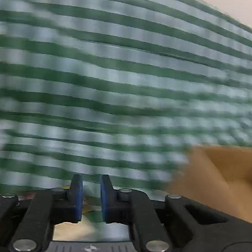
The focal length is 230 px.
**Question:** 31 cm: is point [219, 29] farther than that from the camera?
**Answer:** yes

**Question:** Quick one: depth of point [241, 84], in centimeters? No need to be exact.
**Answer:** Roughly 73 cm from the viewpoint.

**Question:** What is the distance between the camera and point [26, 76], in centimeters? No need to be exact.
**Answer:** The depth is 45 cm.

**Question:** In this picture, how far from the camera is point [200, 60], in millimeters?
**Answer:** 639 mm, roughly.

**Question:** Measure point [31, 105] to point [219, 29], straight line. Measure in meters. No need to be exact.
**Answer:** I'd say 0.62 m.

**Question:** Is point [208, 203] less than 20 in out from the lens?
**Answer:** yes

